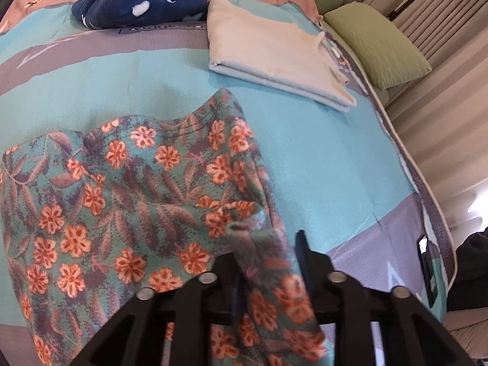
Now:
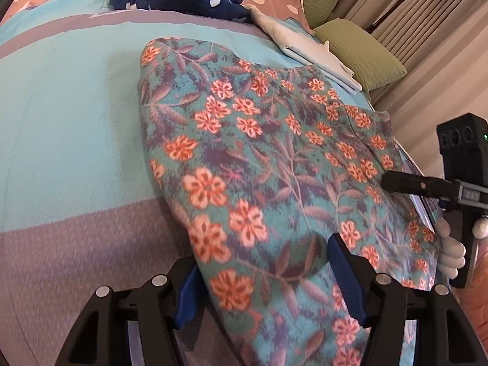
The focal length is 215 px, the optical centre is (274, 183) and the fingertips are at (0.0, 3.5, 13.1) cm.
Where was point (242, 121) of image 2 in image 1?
[66, 271]
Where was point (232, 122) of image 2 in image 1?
[54, 278]
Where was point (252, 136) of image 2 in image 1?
[72, 295]
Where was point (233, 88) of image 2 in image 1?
[63, 212]
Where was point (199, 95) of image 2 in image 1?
[29, 239]
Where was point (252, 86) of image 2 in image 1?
[86, 200]
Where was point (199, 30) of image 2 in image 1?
[96, 67]
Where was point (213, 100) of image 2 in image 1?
[41, 242]
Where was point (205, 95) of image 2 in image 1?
[33, 239]
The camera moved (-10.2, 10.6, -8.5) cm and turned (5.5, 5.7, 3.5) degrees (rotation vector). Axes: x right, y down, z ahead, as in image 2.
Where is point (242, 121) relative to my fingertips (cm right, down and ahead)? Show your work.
In image 1: (66, 271)
Lens distortion: too large to triangulate
Depth by eye ≈ 13.5 cm
Right of the camera = (x - centre x) · depth / focal length = (242 - 274) · 13.5 / 215 = -2.0 cm
Down from the camera = (y - centre y) · depth / focal length = (121 - 183) · 13.5 / 215 = -3.9 cm
Offset = (right, down, depth) - fingertips = (-2.0, -3.9, 13.5) - (0.0, 3.5, 13.1) = (-2.0, -7.4, 0.4) cm
Between the fingers? no
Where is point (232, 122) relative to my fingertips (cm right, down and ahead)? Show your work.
In image 1: (54, 278)
Lens distortion: too large to triangulate
Depth by eye ≈ 12.8 cm
Right of the camera ≈ -2.6 cm
Down from the camera ≈ -3.8 cm
Offset = (right, down, depth) - fingertips = (-2.6, -3.8, 12.8) - (0.0, 3.5, 13.1) = (-2.6, -7.3, -0.3) cm
Between the fingers? no
